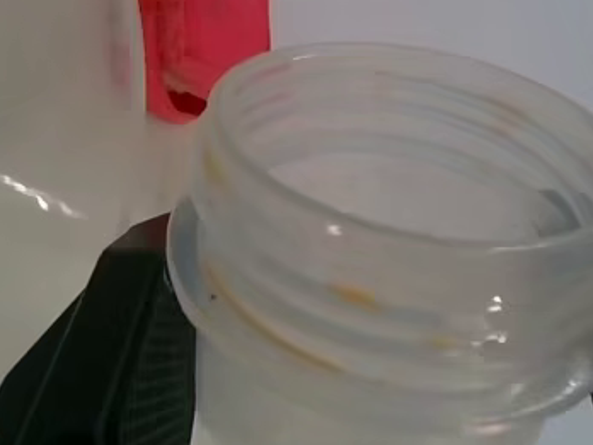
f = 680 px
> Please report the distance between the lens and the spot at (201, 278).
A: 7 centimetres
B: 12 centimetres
A
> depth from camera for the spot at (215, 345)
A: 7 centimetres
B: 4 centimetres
A
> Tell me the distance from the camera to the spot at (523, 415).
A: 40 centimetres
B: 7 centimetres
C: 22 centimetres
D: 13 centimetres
B
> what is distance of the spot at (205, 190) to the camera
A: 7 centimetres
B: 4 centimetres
A
